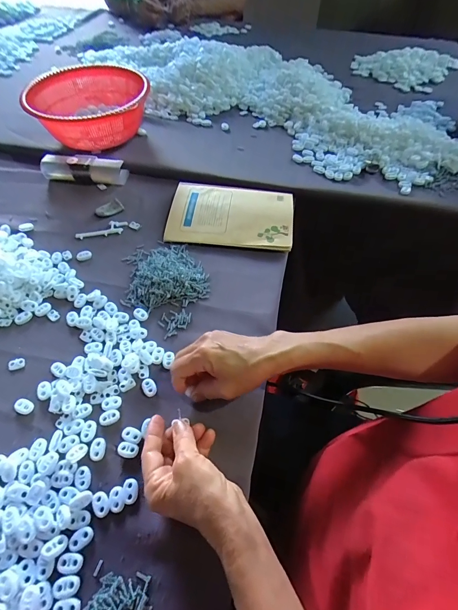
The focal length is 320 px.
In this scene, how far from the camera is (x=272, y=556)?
260mm

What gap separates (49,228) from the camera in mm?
554

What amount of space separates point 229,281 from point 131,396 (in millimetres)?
213

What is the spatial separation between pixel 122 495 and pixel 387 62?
1200 mm

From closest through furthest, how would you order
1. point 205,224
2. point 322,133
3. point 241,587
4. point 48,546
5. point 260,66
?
1. point 241,587
2. point 48,546
3. point 205,224
4. point 322,133
5. point 260,66

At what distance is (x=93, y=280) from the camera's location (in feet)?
1.609

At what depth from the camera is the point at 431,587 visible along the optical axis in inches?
8.33

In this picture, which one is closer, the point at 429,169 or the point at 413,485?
the point at 413,485

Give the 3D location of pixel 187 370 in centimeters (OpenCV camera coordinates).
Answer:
(-4.4, 6.9, 34.1)

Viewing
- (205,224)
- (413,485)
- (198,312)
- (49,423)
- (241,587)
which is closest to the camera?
(241,587)

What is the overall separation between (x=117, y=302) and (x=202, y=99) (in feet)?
1.908

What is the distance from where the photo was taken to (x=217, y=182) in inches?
23.74

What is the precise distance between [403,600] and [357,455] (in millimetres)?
124

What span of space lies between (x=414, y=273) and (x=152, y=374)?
1.925 feet

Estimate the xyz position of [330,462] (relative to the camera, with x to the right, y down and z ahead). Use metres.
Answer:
(0.111, 0.173, 0.355)

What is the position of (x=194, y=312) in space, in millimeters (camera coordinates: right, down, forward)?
(-49, 10, 455)

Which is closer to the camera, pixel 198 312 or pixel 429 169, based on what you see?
pixel 198 312

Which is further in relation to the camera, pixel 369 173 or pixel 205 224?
pixel 369 173

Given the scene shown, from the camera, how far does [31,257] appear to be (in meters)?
0.507

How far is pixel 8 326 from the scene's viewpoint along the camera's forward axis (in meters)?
0.447

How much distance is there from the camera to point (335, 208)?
23.82 inches

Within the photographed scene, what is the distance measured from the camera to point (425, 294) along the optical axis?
712mm

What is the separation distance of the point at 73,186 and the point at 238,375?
529 mm
